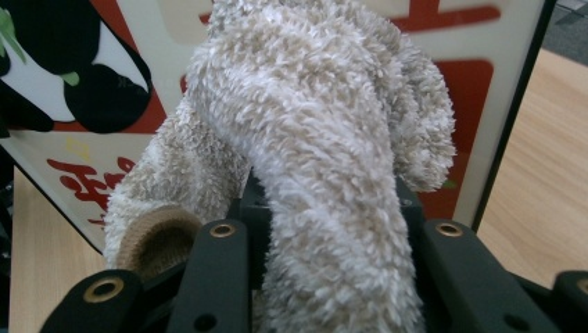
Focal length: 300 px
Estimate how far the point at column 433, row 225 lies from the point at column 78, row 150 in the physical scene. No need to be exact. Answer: 21 cm
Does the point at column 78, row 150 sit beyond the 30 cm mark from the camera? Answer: no
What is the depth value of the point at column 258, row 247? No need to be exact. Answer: 8 cm
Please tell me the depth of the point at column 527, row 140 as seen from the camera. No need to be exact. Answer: 27 cm
